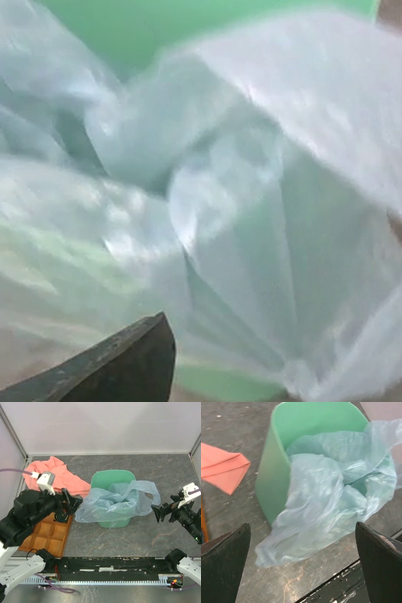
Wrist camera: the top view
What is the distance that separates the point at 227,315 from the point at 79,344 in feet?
0.240

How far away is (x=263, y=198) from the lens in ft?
0.841

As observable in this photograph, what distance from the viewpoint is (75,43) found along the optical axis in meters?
0.341

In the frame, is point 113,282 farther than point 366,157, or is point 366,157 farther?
point 113,282

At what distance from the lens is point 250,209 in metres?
0.255

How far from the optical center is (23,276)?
27.5cm

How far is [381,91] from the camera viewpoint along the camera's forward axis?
0.202 m

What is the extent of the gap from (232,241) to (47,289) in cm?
7.5

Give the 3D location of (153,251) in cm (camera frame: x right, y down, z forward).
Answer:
(-1.6, 1.9, 25.2)

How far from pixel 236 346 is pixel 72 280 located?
0.072 meters

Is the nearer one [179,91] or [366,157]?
[366,157]

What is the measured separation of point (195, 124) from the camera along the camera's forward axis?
27.7 centimetres

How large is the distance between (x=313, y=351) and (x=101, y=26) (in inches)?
9.94

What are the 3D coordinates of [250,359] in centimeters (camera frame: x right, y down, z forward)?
(2.2, 7.1, 29.2)

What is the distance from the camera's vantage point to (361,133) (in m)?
0.196

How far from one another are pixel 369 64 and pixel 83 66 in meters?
0.165

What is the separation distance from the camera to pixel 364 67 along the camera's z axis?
209 mm

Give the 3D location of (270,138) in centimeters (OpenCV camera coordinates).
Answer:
(2.8, -2.5, 26.2)

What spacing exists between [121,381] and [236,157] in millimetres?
154

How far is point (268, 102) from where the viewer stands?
0.680 ft
